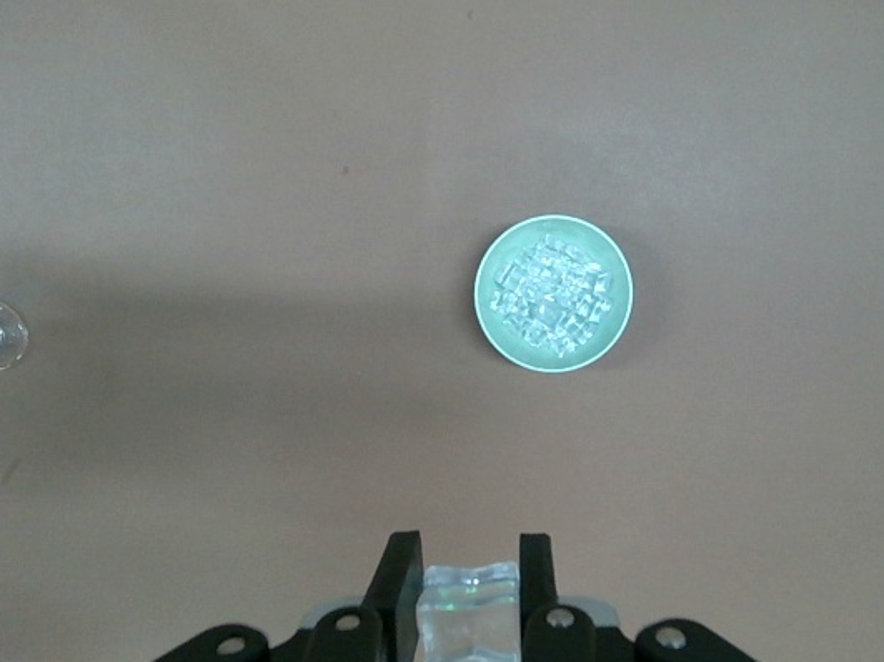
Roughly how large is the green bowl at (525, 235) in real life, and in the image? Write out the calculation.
Actual span ≈ 13.9 cm
Edges: (553, 215), (553, 371)
Apparent span = 371 − 215 = 156 px
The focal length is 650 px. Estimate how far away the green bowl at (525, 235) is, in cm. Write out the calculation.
Depth = focal length × actual span ÷ apparent span = 650 × 13.9 ÷ 156 = 57.9 cm
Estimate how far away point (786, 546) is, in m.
0.646
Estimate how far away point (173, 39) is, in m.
0.571
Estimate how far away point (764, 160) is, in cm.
58.3
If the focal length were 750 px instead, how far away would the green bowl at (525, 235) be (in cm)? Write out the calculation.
Depth = focal length × actual span ÷ apparent span = 750 × 13.9 ÷ 156 = 66.8 cm
